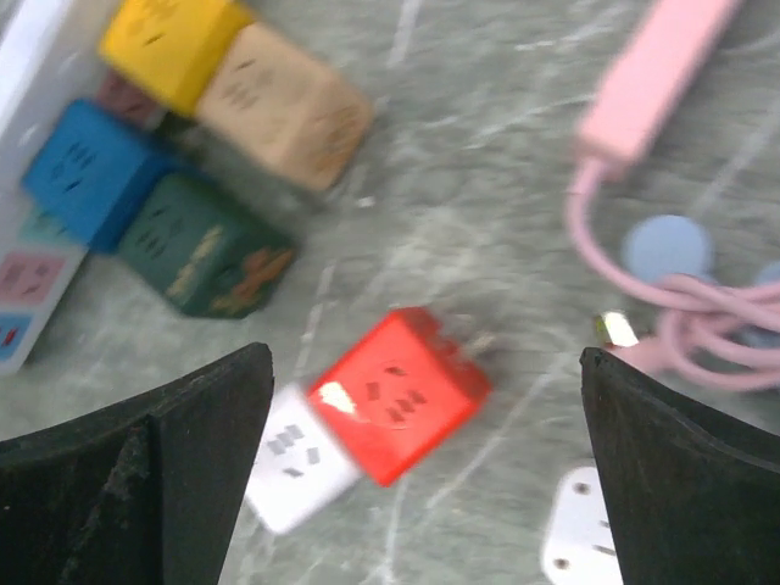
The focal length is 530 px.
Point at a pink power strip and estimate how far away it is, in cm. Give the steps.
Pixel: (645, 84)
Edge pixels: (621, 56), (681, 95)
Apparent size = sqrt((681 - 621)^2 + (95 - 56)^2) = 72 px
True size ≈ 3.0 cm
Distance from the camera = focal length * true size / apparent size = 530 * 3.0 / 72 = 22.1 cm
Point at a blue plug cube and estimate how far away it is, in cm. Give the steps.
Pixel: (99, 165)
Edge pixels: (59, 221), (130, 126)
Apparent size = sqrt((130 - 59)^2 + (221 - 126)^2) = 119 px
True size ≈ 6.0 cm
Distance from the camera = focal length * true size / apparent size = 530 * 6.0 / 119 = 26.7 cm
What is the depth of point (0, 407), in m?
0.350
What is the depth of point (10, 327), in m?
0.316
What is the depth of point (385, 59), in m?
0.301
